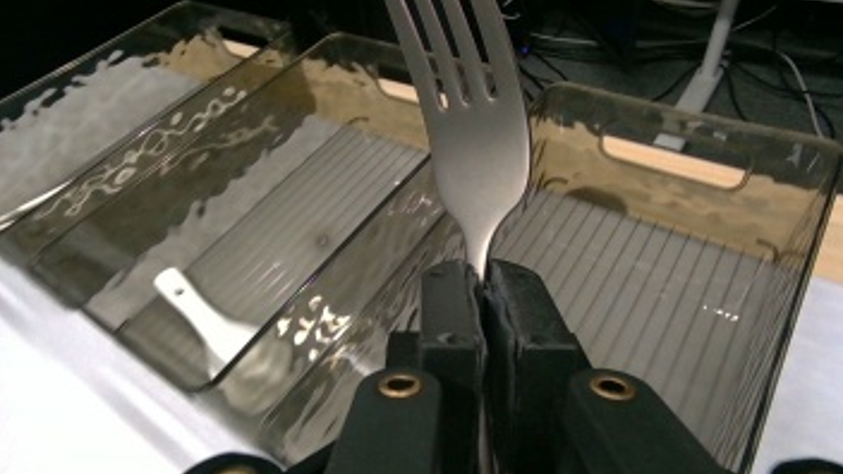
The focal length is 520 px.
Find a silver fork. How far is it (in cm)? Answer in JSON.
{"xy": [470, 104], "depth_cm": 11.8}
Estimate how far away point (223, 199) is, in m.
0.393
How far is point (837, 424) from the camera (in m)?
0.236
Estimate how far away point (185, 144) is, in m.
0.362
